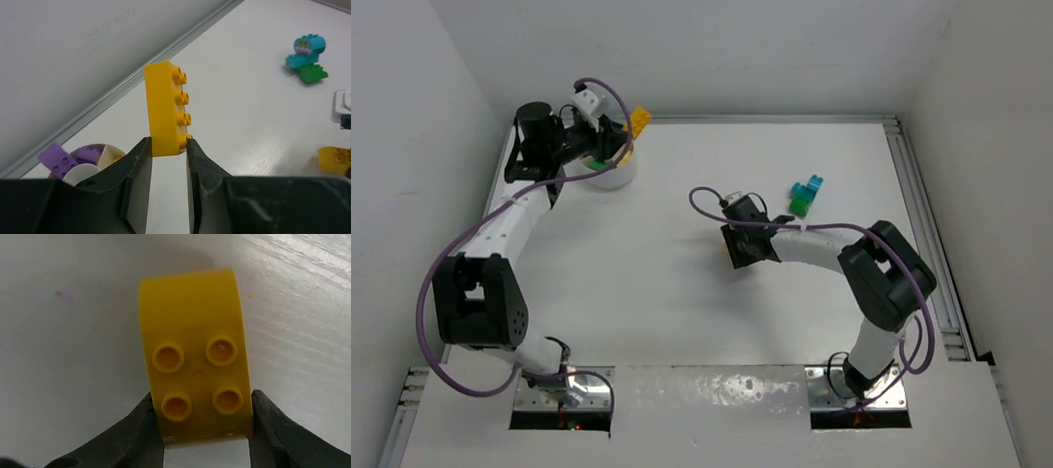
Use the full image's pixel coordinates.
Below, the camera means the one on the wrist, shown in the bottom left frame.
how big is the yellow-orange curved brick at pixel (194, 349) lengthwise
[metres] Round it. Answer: 0.06 metres
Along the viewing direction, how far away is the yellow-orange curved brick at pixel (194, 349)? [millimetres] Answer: 110 millimetres
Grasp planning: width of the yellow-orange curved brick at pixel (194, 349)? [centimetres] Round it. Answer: 3 centimetres
